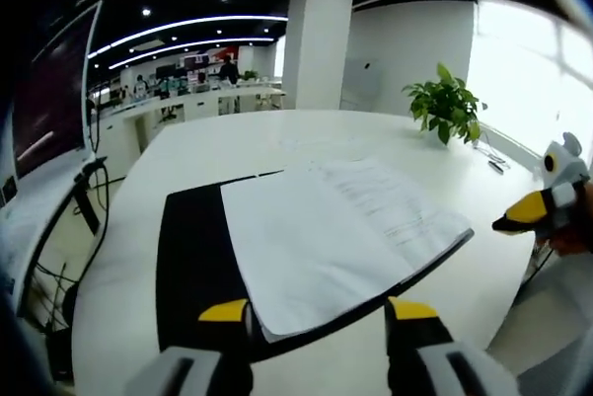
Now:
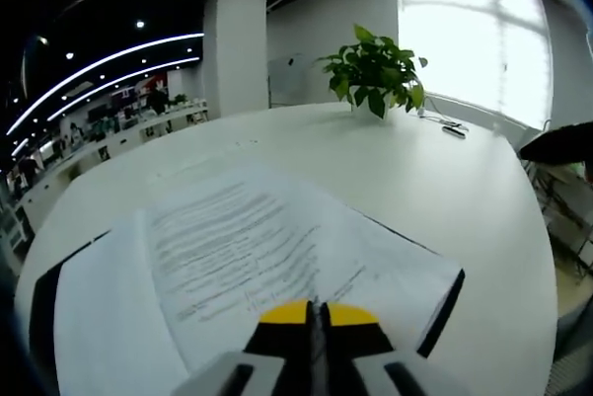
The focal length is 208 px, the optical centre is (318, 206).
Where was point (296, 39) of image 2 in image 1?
[374, 45]
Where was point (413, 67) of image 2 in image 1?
[476, 109]
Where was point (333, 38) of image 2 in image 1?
[408, 51]
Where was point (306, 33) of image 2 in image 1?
[384, 41]
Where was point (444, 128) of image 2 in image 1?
[489, 162]
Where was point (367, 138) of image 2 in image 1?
[435, 158]
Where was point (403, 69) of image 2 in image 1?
[468, 110]
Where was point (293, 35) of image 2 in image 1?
[372, 40]
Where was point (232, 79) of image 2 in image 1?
[311, 71]
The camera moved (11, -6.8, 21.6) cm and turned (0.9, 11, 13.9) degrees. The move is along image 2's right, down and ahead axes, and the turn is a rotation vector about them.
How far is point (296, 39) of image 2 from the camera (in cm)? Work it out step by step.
Match in image 1: (374, 45)
Lens distortion: too large to triangulate
Estimated depth ≈ 253.7 cm
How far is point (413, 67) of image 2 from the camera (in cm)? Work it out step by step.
Match in image 1: (476, 109)
Lens distortion: too large to triangulate
Estimated depth ≈ 58.4 cm
